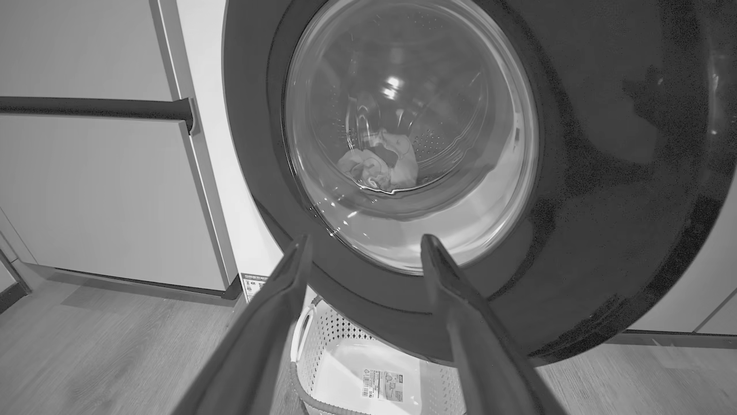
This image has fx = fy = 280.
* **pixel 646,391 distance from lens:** 21.5 in
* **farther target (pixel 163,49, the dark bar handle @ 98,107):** The dark bar handle @ 98,107
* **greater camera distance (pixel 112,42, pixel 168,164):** Pixel 168,164
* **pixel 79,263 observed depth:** 25.2 in
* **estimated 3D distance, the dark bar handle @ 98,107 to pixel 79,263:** 17.5 in
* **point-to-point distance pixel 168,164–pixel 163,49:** 7.2 in
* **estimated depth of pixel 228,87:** 13.7 in
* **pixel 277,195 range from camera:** 16.4 in
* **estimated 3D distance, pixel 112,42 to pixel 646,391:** 44.3 in
